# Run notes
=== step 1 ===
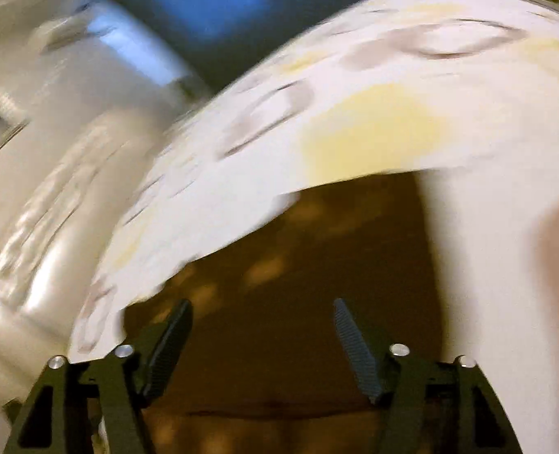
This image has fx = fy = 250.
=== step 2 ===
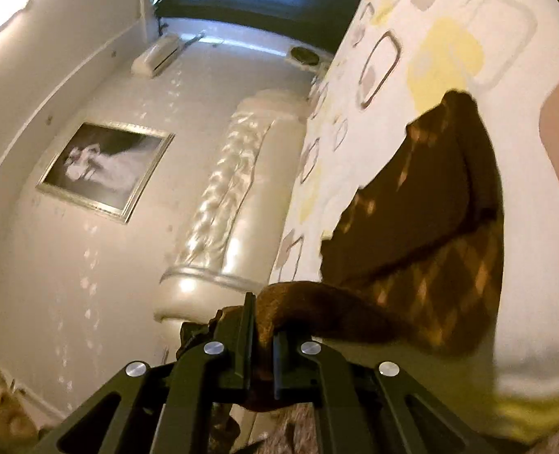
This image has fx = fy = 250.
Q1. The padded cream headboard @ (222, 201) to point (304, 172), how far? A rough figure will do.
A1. As the crow flies, the padded cream headboard @ (222, 201) to point (304, 172) is 52 cm.

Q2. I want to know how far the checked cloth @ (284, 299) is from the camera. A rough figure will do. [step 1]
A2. The checked cloth @ (284, 299) sits 22 cm from the camera.

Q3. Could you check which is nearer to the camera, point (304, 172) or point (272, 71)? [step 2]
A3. Of point (304, 172) and point (272, 71), the shallower in depth is point (304, 172).

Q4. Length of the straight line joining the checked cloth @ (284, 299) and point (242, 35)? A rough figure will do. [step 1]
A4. The direct distance between the checked cloth @ (284, 299) and point (242, 35) works out to 287 cm.

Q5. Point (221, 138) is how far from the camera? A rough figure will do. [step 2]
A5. The camera is separated from point (221, 138) by 177 cm.

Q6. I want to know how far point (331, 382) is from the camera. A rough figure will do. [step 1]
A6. Point (331, 382) appears at a camera distance of 15 cm.

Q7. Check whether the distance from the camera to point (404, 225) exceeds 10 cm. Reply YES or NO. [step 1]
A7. YES

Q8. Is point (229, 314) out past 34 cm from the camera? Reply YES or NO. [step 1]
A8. NO

